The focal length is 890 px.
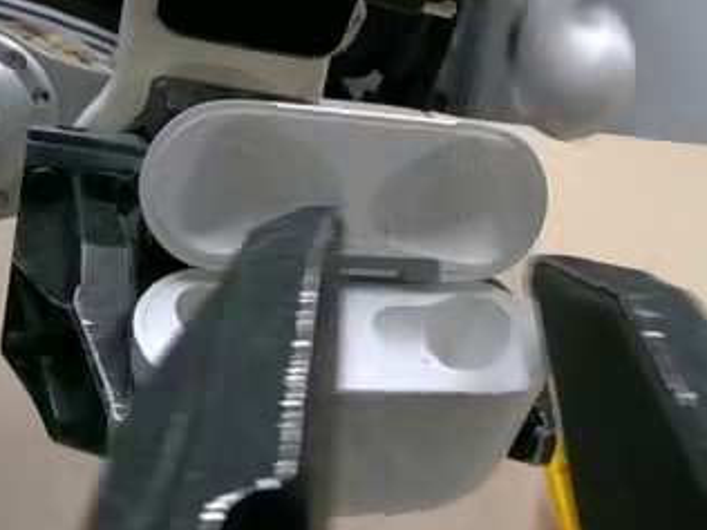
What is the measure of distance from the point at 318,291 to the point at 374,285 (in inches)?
1.95

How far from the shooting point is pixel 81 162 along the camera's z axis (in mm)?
165

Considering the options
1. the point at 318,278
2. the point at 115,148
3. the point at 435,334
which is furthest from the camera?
the point at 115,148

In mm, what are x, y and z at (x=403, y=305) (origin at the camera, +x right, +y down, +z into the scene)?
(7, 6, 124)

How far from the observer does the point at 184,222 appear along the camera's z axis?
0.122 m

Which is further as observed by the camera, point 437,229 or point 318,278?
point 437,229

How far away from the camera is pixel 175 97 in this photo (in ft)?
0.614

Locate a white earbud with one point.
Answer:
(576, 57)

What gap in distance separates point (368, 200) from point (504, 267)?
2.3 centimetres

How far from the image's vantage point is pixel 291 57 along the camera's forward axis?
0.193m

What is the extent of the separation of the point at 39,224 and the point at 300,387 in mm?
95

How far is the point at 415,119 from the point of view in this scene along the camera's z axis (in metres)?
0.124

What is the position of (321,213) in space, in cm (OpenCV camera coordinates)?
(-0.4, -0.6, 9.9)

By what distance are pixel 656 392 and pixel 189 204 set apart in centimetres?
7.3

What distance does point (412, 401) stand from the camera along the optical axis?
4.49 inches

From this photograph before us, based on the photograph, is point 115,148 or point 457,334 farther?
point 115,148

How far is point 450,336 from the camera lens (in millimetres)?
124

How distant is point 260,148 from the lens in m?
0.122
